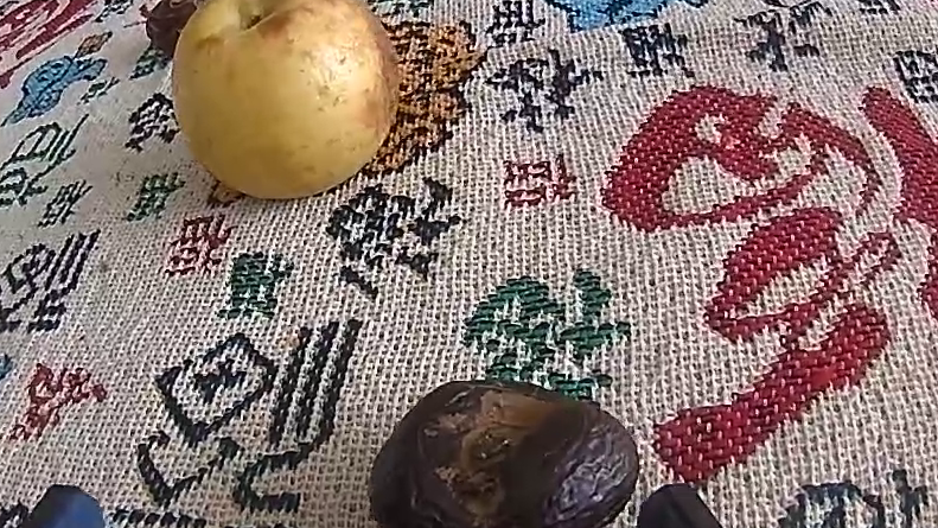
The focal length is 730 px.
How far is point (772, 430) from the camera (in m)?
0.122
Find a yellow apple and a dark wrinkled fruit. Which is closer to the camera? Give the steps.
Yellow apple: pixel (285, 78), depth ≈ 17.3 cm
Dark wrinkled fruit: pixel (489, 481), depth ≈ 10.9 cm
Depths: 10.9 < 17.3
Closer to the camera: dark wrinkled fruit
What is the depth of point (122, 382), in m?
0.177
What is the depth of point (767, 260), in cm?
14.6
